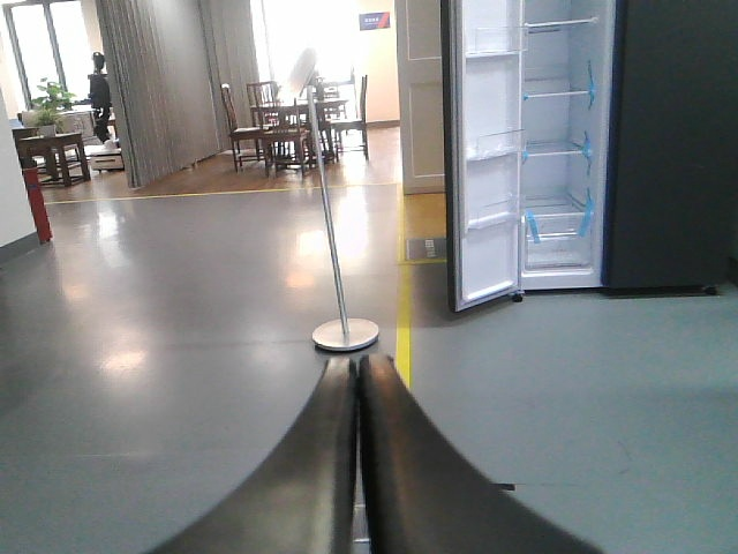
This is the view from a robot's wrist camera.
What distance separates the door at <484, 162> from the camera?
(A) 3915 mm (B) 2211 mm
(B)
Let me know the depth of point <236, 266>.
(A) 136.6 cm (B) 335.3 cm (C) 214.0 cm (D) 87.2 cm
(B)
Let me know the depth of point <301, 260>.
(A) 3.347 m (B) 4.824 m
(A)
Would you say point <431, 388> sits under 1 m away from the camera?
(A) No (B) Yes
(A)
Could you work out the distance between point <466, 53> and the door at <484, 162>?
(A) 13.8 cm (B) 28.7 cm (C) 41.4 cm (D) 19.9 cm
(C)
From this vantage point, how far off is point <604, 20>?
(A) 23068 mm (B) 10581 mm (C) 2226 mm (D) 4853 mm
(C)
